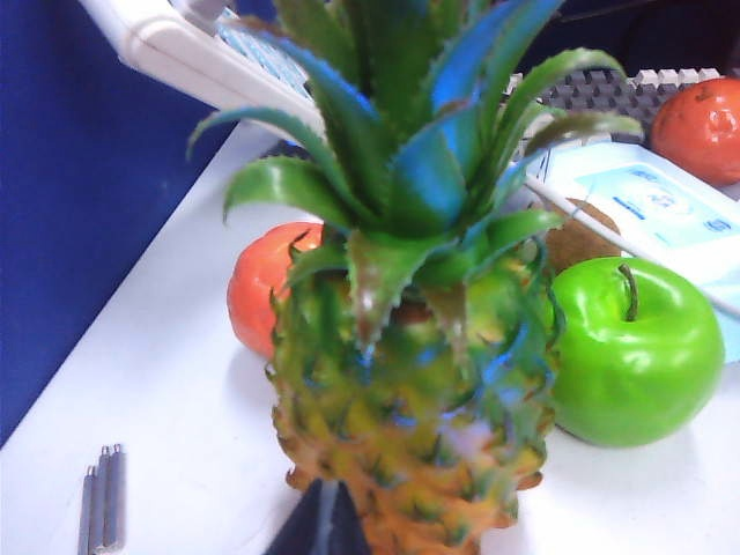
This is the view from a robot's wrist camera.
The fingertips will meet the pineapple after a gripper-frame move of 0.6 inches to the right, 0.0 inches up and 1.6 inches forward.
The left/right displacement of the orange-red fruit relative to the tool tip is 2.0 inches to the left.
Counting only the direction the gripper points, the orange-red fruit is ahead of the jaw tips by 5.8 inches.
